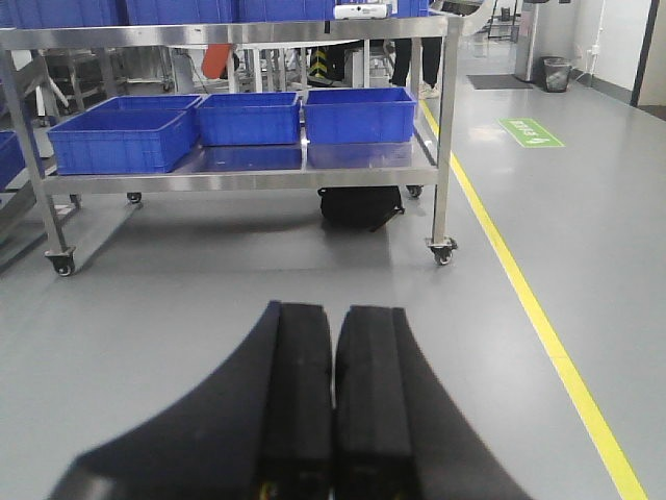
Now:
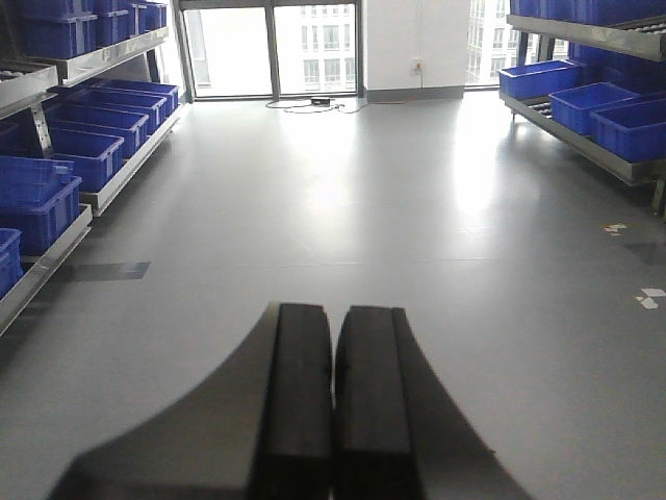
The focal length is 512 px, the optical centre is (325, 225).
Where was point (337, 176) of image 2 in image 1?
hidden
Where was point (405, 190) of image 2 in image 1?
hidden
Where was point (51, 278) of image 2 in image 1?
out of view
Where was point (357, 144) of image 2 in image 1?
hidden
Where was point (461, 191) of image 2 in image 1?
hidden
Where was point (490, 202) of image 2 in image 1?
hidden
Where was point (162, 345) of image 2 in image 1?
[99, 319]
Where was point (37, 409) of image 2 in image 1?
out of view
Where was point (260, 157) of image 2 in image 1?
hidden
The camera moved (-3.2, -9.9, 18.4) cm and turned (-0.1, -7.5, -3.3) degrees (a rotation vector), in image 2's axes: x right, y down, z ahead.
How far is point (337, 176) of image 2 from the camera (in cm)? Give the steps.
In image 1: hidden, so can't triangulate
Depth by eye ≈ 280.4 cm
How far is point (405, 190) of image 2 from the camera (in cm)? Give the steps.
In image 1: hidden, so can't triangulate
Depth by eye ≈ 260.9 cm
